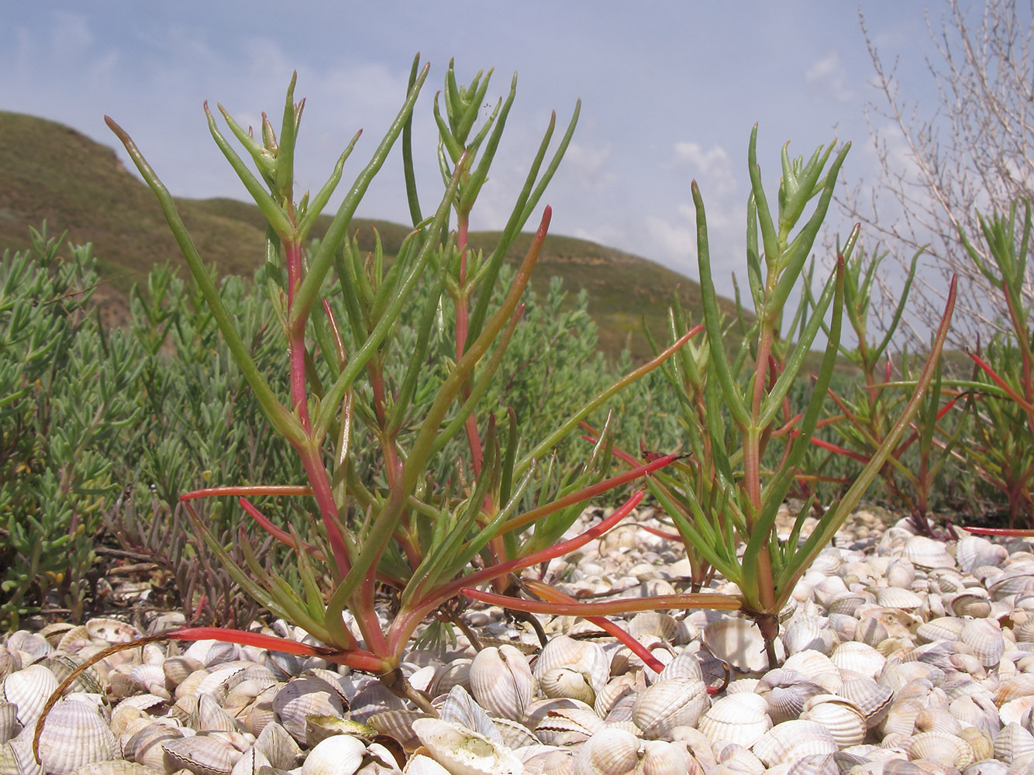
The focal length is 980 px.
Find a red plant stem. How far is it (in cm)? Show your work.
Pixel: (498, 573)
Edges: (390, 631), (644, 494)
Size in the image = √((644 - 390)² + (631 - 494)²) = 289 px
True size ≈ 7.8 cm
Distance = focal length × true size / size in the image = 980 × 7.8 / 289 = 26.4 cm
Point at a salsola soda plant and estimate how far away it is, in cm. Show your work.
Pixel: (394, 404)
Edges: (415, 63), (420, 704)
Size in the image = √((420 - 415)² + (704 - 63)²) = 641 px
True size ≈ 17.9 cm
Distance = focal length × true size / size in the image = 980 × 17.9 / 641 = 27.4 cm
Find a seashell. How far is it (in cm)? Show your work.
Pixel: (793, 742)
Edges: (752, 749), (832, 736)
Size in the image = √((832 - 752)² + (749 - 736)²) = 81 px
True size ≈ 2.1 cm
Distance = focal length × true size / size in the image = 980 × 2.1 / 81 = 25.4 cm
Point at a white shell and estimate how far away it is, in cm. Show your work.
Pixel: (502, 682)
Edges: (486, 649), (522, 721)
Size in the image = √((522 - 486)² + (721 - 649)²) = 80 px
True size ≈ 2.2 cm
Distance = focal length × true size / size in the image = 980 × 2.2 / 80 = 26.9 cm
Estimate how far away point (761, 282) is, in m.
0.318
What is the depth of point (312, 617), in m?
0.253
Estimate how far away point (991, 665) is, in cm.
30.8
